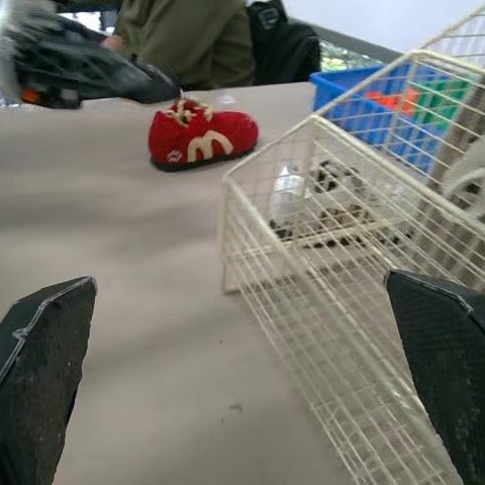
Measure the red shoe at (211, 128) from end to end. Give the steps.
Real size ≈ 13.2 cm
Edges: (149, 140), (254, 121)
Size in the image = √((254 − 149)² + (140 − 121)²) = 107 px
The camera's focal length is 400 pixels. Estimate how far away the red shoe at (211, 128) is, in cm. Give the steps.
Distance from the camera = focal length × real size ÷ size in the image = 400 × 13.2 ÷ 107 = 49.3 cm
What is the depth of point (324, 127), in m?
0.245
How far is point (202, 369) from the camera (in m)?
0.265
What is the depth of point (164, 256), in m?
0.350
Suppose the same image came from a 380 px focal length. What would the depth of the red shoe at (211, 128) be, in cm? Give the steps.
Distance from the camera = focal length × real size ÷ size in the image = 380 × 13.2 ÷ 107 = 46.9 cm
